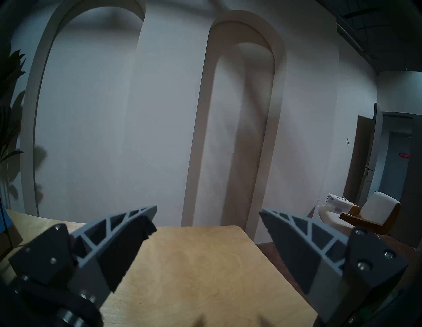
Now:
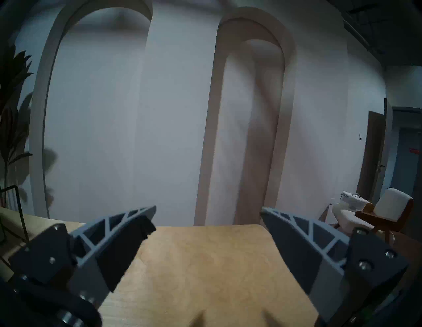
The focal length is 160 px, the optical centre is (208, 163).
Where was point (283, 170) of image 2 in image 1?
[269, 171]
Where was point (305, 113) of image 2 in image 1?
[292, 117]
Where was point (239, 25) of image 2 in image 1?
[231, 28]
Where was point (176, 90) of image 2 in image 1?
[166, 91]
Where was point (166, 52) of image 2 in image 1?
[157, 53]
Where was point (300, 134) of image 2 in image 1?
[287, 137]
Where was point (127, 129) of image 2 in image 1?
[116, 128]
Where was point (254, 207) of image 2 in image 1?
[241, 207]
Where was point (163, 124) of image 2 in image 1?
[152, 124]
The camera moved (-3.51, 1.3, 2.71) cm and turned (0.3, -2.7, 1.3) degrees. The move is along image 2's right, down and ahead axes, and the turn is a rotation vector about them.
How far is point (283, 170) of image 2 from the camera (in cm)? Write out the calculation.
Same point in image 1: (269, 171)
Lens distortion: small
Without the rotation = (269, 171) rotated by (-0.3, 2.7, -1.3) degrees = (278, 171)
Shift in x = 278 - 283 = -5 px, too small to triangulate
Depth by eye ≈ 148.3 cm
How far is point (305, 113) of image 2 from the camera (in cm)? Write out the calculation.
Same point in image 1: (292, 117)
Lens distortion: too large to triangulate
Depth by eye ≈ 145.0 cm
